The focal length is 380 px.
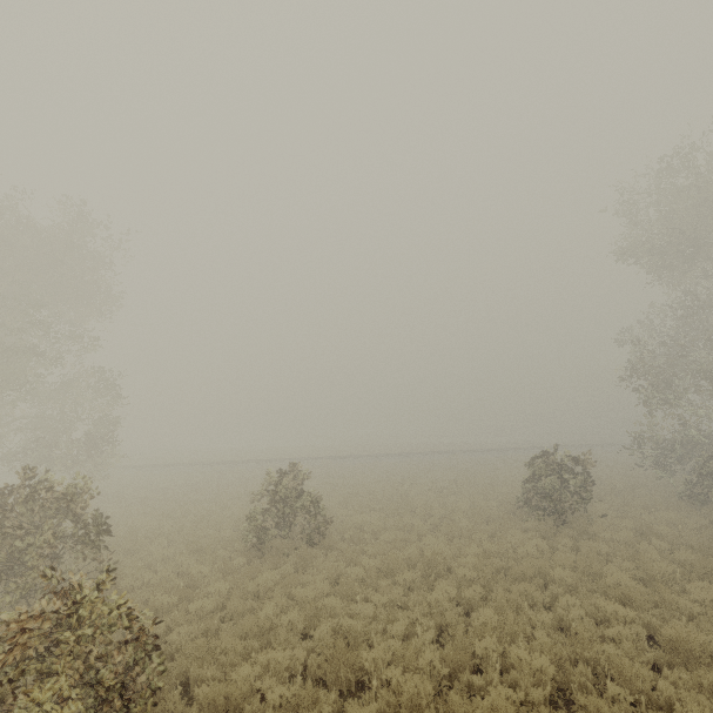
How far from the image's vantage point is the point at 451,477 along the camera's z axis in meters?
27.3

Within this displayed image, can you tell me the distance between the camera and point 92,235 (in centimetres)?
2478

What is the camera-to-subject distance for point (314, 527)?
13.7 metres

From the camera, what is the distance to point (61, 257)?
2154 centimetres

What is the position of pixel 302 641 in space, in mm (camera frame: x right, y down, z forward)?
(-1119, 5969, 7742)

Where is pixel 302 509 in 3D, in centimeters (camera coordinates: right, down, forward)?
(-198, 567, 1376)

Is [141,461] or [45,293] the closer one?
[45,293]

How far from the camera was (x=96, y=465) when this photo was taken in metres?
22.4

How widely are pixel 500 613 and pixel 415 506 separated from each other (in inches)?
377

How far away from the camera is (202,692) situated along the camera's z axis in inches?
243

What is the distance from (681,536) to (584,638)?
33.9ft

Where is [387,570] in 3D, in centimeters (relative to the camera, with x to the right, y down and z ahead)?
(90, 631, 1092)

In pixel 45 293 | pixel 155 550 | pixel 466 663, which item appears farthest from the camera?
pixel 45 293

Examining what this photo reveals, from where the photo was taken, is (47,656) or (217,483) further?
(217,483)

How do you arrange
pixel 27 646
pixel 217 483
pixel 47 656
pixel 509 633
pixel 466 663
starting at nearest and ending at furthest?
pixel 27 646 → pixel 47 656 → pixel 466 663 → pixel 509 633 → pixel 217 483

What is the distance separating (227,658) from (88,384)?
2296 centimetres

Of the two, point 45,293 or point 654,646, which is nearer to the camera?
point 654,646

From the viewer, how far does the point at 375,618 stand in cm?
873

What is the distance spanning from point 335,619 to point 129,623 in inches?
173

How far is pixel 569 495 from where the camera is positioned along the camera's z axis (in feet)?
47.3

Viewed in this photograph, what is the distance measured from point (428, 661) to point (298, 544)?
7.50m

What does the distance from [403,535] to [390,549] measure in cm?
135
